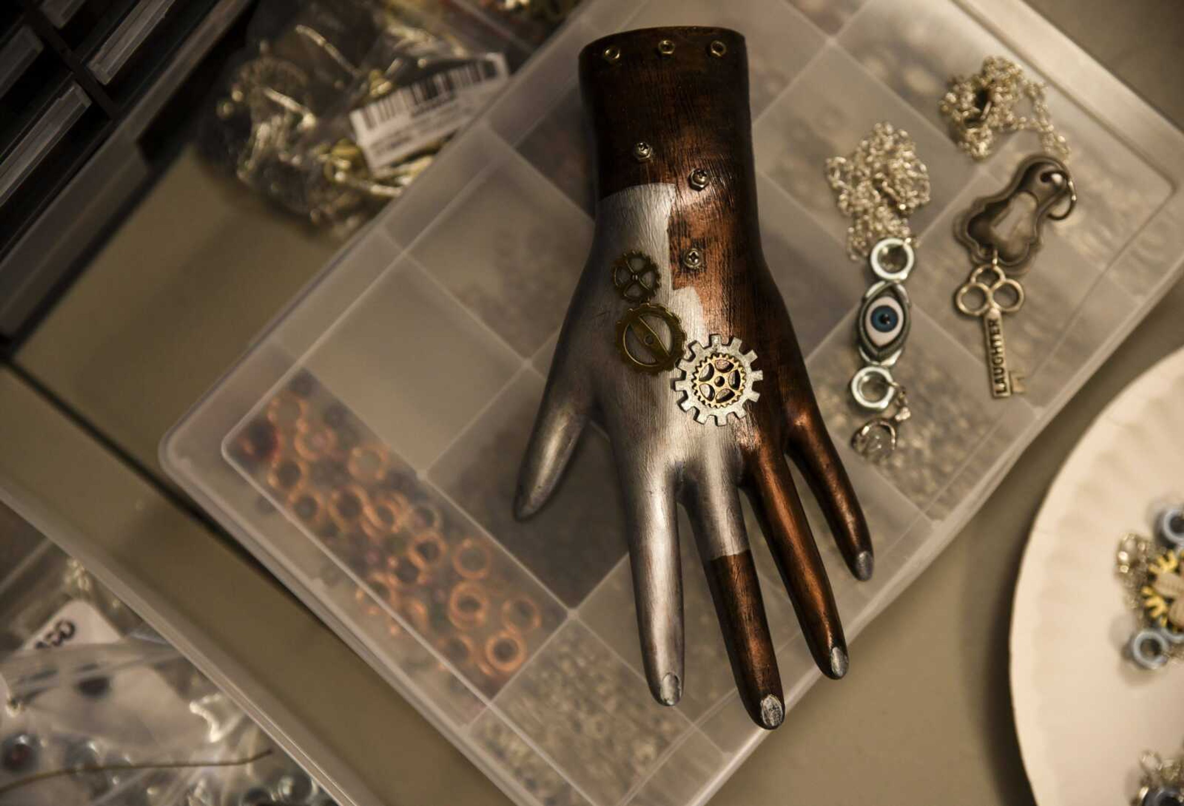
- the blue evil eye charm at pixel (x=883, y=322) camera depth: 57.8 cm.
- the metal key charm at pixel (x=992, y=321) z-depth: 58.7 cm.
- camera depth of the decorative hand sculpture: 52.6 cm.
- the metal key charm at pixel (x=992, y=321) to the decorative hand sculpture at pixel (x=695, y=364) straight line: 12.6 cm.
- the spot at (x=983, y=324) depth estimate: 59.0 cm.
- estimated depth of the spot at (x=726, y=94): 54.2 cm.
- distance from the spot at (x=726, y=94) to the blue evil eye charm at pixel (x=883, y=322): 9.9 cm.
